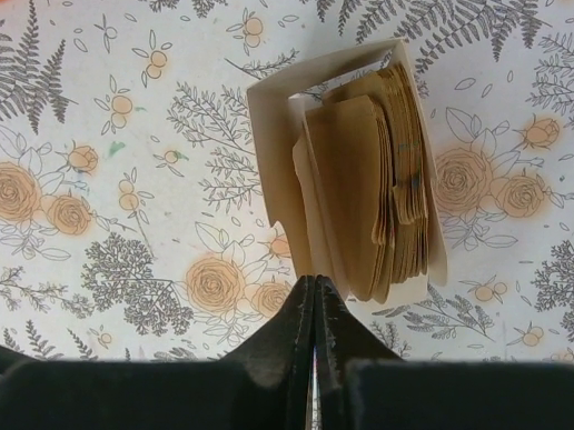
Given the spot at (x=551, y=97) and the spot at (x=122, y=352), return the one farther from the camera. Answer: spot at (x=122, y=352)
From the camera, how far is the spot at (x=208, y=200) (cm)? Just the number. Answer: 28.6
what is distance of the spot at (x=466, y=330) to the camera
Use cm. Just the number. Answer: 28.4
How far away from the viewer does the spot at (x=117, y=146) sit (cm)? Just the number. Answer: 28.5
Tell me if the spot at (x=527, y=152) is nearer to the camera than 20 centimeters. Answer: No
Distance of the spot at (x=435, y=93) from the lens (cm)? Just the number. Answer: 25.7
